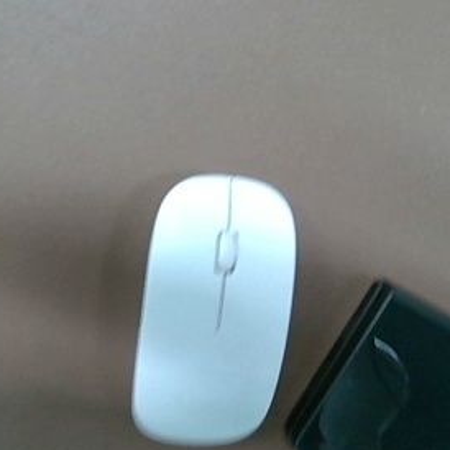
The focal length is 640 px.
Checking: how far is the white mouse from my camera right now, in cm?
25.2
Looking at the picture, what's the actual width of the white mouse, in cm?
5.9
Please tell me how long the white mouse is. I need it in cm.
11.6
